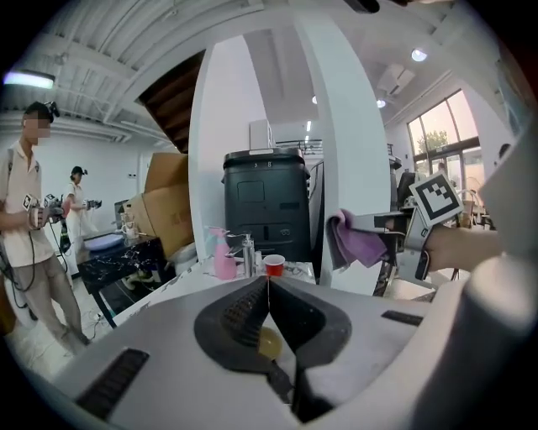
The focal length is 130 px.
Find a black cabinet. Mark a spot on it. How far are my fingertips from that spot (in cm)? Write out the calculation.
Where the fingertips would meet: at (276, 273), depth ≈ 11.0 cm
Black cabinet: at (265, 201), depth ≈ 72.0 cm
Ahead = object depth − fingertip depth = 72.0 − 11.0 = 61.0 cm
Right of the fingertips ≈ -2.3 cm
Down from the fingertips ≈ -12.7 cm
Distance = √(ahead² + right² + down²) = √(61.0² + (-2.3)² + (-12.7)²) = 62.4 cm
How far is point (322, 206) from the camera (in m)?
0.878
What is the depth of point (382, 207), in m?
0.366
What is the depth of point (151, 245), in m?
0.605
